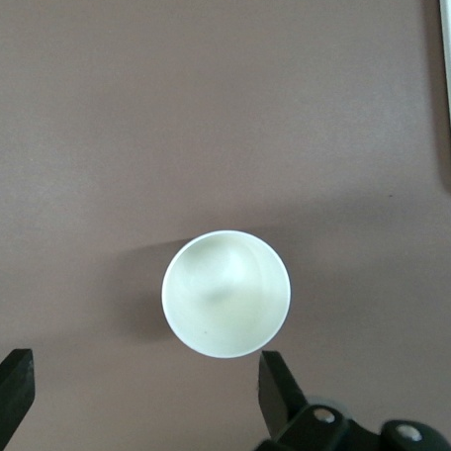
For alignment with the white cup, what lateral step should the arm take? Answer in centimetres.
=> right: 5.4 centimetres
Give the vertical distance between the gripper's pointing direction and the white cup in the hand-mounted camera view. Answer in centimetres.
=> up: 0.4 centimetres
With 8 centimetres more along my pointing direction, would I still be short of the white cup?
=> yes
